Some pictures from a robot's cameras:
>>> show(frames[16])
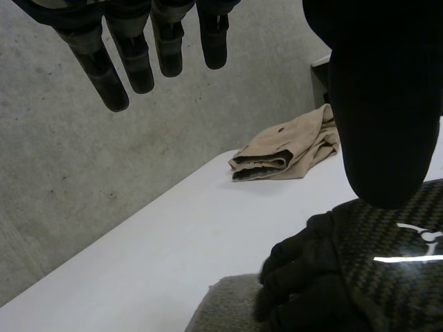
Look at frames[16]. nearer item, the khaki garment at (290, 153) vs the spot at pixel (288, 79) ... The khaki garment at (290, 153).
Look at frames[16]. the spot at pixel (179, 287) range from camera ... 36.6 cm.
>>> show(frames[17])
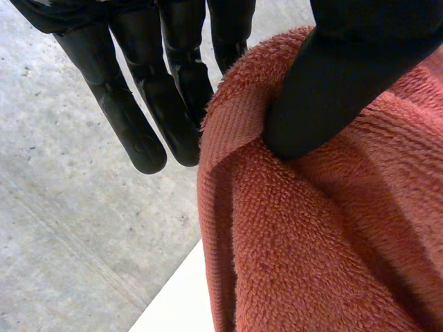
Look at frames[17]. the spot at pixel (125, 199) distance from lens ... 64.9 cm.
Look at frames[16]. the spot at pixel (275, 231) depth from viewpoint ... 40.6 cm.
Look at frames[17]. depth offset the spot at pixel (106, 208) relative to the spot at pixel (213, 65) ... -25.6 cm.
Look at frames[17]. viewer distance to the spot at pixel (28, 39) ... 61.5 cm.
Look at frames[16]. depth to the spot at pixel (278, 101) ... 133.2 cm.
